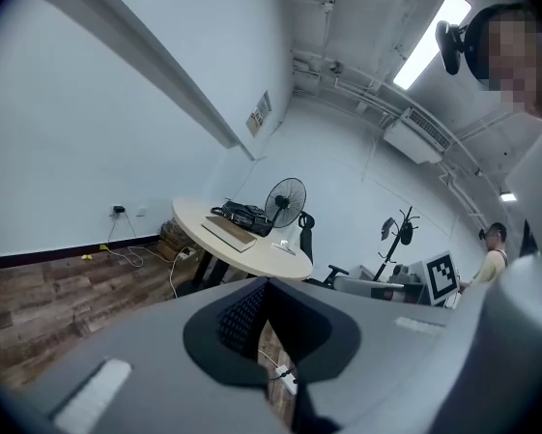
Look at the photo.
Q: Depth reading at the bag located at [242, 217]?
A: 86 centimeters from the camera.
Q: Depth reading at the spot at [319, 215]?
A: 228 centimeters from the camera.
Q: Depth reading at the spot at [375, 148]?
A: 211 centimeters from the camera.
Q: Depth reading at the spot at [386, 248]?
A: 213 centimeters from the camera.
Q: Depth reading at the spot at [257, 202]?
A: 232 centimeters from the camera.
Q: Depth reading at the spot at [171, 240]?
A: 130 centimeters from the camera.
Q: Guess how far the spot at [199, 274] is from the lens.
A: 113 centimeters or so.
